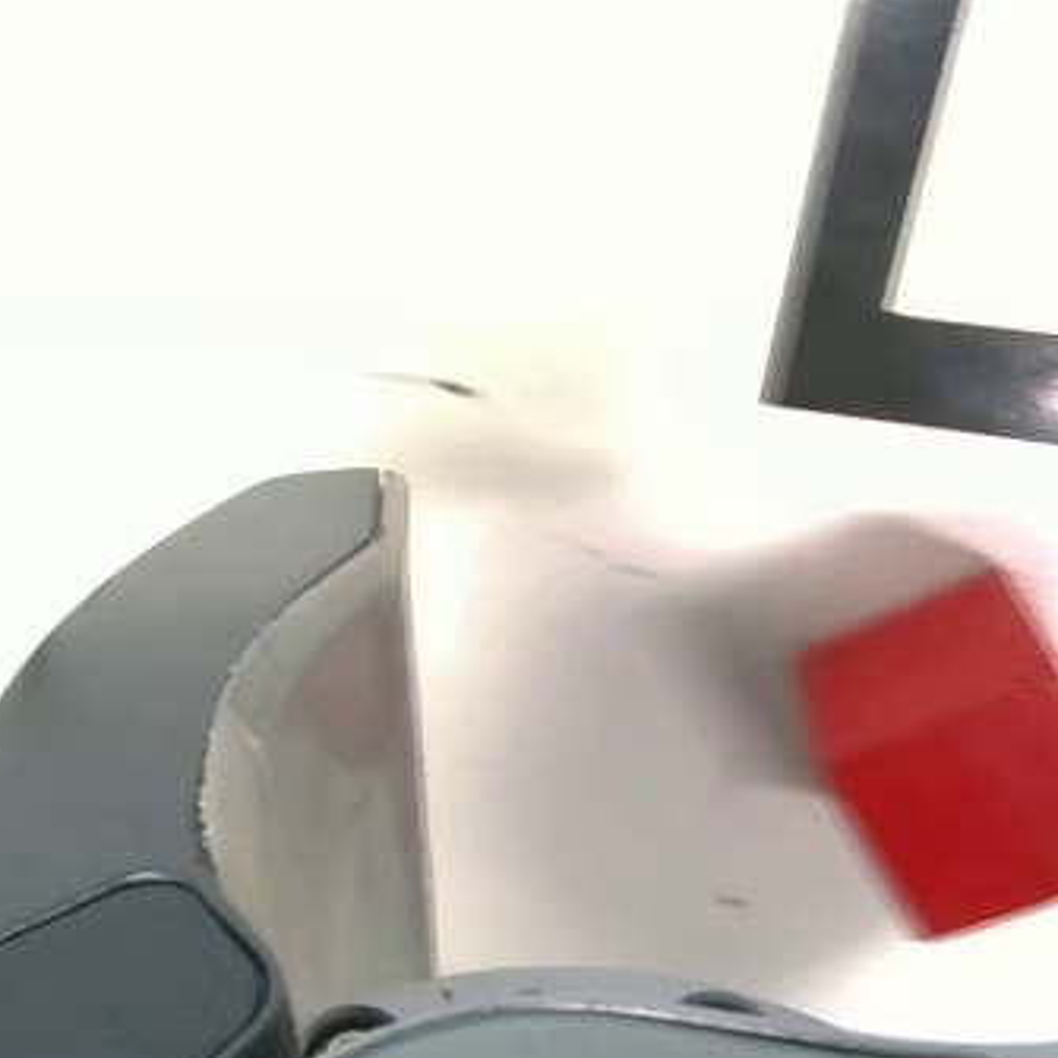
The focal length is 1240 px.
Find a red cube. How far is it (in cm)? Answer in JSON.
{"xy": [955, 743], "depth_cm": 18.9}
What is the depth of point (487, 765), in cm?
25.5
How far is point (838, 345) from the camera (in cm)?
20.6
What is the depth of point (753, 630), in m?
0.231
